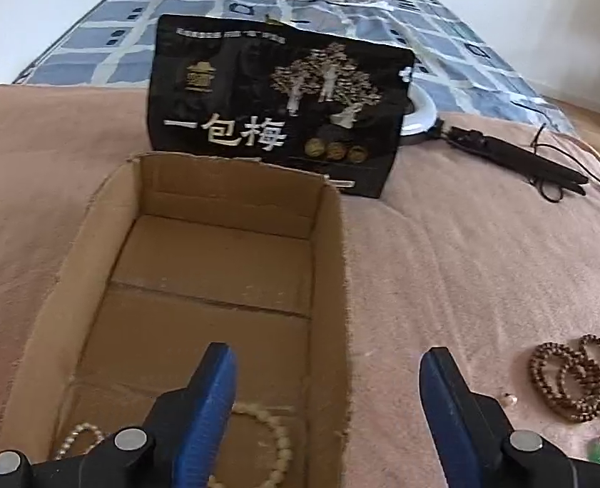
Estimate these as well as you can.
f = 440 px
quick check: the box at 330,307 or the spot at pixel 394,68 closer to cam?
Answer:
The box at 330,307.
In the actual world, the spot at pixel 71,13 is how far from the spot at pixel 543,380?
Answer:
98.6 centimeters.
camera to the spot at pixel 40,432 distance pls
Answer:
20.3 centimeters.
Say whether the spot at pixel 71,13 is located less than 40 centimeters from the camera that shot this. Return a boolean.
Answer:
False
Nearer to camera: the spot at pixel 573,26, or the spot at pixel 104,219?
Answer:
The spot at pixel 104,219.
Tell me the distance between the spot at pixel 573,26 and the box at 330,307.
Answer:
198.6 centimeters.
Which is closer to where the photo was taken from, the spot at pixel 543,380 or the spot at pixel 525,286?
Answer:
The spot at pixel 543,380.
